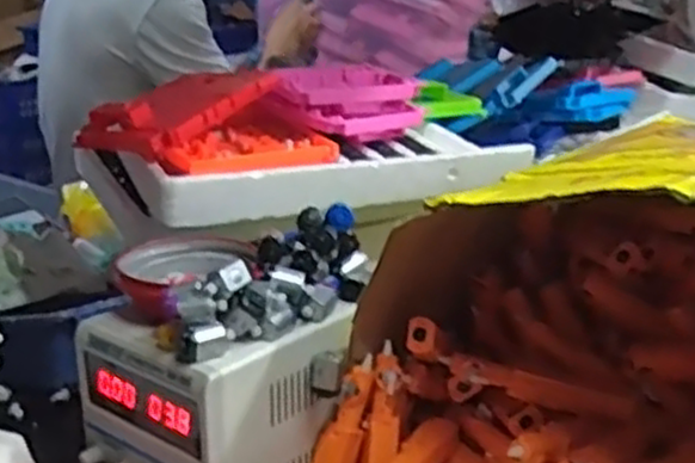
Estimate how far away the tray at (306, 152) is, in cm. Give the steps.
Endpoints: (137, 194), (531, 146)
Real size ~ 36.3 cm
Apparent size = sqrt((531 - 137)**2 + (194 - 146)**2) = 397 px
Focal length ~ 860 px
Distance = focal length * real size / apparent size = 860 * 36.3 / 397 = 78.6 cm
